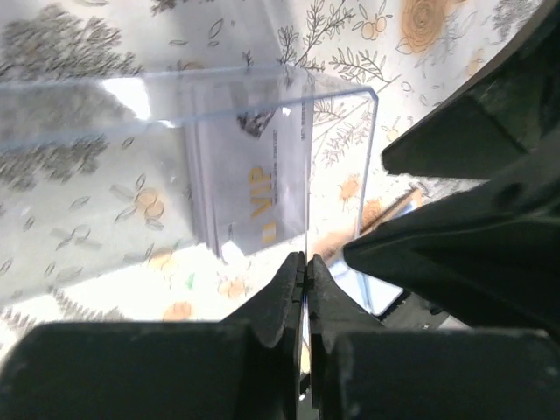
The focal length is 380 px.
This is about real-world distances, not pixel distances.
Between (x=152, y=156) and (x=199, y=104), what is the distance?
0.033 m

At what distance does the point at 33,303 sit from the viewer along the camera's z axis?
0.579 ft

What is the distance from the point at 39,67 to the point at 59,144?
2.9 centimetres

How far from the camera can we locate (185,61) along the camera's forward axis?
0.165 m

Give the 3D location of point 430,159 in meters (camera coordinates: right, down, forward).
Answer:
(0.069, -0.023, 0.168)

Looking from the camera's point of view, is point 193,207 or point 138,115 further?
point 193,207

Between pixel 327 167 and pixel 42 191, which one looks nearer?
pixel 42 191

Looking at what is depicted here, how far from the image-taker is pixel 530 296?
10.3 centimetres

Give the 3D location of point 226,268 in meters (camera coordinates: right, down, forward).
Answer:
(-0.032, 0.035, 0.231)

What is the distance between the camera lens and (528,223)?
0.297ft

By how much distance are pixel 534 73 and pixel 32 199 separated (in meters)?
0.195

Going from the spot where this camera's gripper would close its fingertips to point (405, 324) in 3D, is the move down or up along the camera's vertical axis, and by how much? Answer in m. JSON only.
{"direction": "down", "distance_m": 0.109}

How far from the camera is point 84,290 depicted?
0.613 ft

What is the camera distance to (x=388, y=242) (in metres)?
0.124

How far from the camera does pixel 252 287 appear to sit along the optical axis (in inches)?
9.89

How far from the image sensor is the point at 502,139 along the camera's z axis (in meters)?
0.146

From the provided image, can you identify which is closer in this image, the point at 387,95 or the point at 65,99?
the point at 65,99

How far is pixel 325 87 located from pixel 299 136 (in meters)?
0.042

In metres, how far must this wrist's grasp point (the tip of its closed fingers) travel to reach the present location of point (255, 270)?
0.102

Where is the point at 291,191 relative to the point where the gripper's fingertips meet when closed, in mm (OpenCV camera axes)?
(-3, -30, 49)

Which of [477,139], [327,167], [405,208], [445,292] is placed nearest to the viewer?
[445,292]

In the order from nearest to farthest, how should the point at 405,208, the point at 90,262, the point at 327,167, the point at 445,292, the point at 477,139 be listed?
the point at 445,292 → the point at 477,139 → the point at 90,262 → the point at 327,167 → the point at 405,208

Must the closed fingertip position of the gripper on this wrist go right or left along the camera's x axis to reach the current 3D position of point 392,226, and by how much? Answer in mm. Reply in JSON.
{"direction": "right", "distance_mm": 29}

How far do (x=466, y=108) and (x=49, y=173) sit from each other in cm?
16.8

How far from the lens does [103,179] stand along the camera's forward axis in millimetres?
168

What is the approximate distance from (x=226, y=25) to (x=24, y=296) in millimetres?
148

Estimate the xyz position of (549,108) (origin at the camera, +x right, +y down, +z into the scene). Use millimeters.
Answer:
(99, -37, 130)
